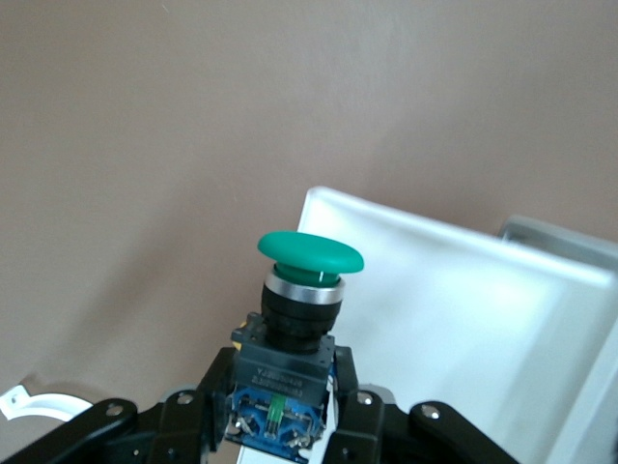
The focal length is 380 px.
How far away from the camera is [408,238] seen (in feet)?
0.96

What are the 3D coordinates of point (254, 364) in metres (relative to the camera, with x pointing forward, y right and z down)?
(0.130, -0.020, 0.046)

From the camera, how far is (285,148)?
0.32 m

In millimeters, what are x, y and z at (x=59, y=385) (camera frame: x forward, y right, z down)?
(396, -270, 162)

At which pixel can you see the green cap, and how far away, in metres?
(309,249), 0.134 metres

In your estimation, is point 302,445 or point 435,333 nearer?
point 302,445

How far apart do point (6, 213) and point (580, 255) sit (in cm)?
51.8

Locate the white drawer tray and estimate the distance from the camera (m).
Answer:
[463, 320], 0.291 m

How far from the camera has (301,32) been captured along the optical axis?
0.985 ft

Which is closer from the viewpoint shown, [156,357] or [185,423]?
[185,423]

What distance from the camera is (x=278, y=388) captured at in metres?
0.13

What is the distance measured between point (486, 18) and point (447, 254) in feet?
0.60

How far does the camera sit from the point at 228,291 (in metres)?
0.35

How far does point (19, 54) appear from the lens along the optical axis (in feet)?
1.07

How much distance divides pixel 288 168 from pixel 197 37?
0.13 metres

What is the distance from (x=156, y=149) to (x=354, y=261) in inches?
10.44

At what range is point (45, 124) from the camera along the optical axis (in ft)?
1.10

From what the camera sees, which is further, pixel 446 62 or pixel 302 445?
pixel 446 62

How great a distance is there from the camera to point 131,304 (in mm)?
367
